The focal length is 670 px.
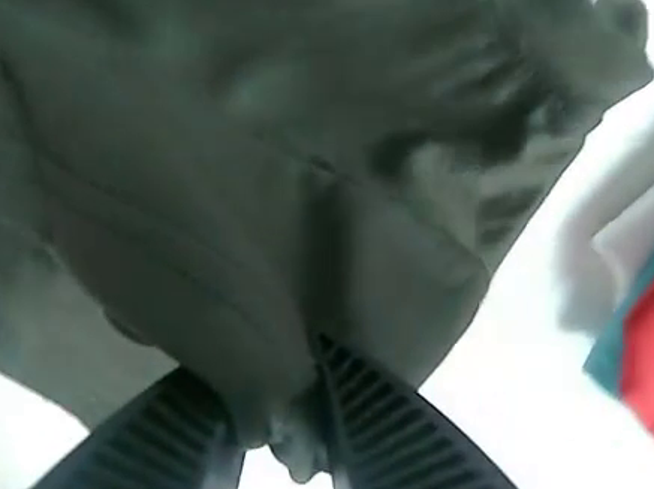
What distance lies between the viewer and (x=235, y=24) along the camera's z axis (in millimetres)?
186

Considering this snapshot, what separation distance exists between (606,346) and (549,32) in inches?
4.09

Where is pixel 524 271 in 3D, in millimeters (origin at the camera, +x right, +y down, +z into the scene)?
(72, 10, 245)

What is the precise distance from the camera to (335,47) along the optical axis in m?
0.196

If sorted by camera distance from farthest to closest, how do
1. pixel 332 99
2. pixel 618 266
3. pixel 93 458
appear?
pixel 618 266 > pixel 332 99 > pixel 93 458

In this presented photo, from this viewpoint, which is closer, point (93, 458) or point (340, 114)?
point (93, 458)

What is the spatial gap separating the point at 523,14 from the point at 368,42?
0.159ft

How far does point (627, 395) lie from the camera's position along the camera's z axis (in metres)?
0.210

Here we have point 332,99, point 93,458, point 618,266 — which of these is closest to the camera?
point 93,458

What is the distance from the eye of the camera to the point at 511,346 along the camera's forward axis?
0.252 metres

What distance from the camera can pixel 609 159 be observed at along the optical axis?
0.236 metres

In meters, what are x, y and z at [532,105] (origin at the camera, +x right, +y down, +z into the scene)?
(0.063, -0.043, 0.208)

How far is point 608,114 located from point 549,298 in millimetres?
68

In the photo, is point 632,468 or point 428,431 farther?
point 632,468

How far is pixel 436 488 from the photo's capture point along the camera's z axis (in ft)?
0.300

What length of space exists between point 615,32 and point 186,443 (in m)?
0.184

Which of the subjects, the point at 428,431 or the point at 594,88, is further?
the point at 594,88

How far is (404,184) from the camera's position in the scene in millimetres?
197

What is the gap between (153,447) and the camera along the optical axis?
9.9 cm

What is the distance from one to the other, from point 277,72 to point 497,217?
8.2 centimetres

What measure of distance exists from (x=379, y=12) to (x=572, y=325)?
13.5 cm

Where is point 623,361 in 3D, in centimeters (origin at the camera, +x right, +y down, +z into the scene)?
(9.3, 3.7, 21.3)

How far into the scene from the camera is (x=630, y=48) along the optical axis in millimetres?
213
